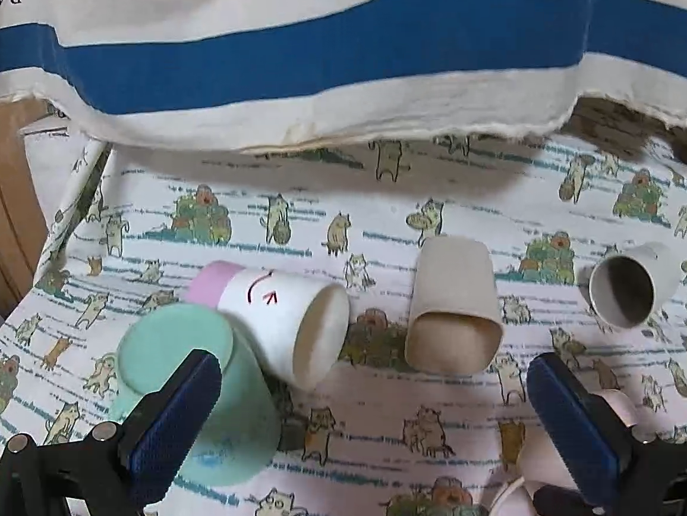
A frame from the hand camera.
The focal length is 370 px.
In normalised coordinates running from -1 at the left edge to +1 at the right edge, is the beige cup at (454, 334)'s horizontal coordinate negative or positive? positive
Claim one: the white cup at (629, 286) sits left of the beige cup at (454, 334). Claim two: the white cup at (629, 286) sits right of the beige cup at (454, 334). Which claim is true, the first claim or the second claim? the second claim
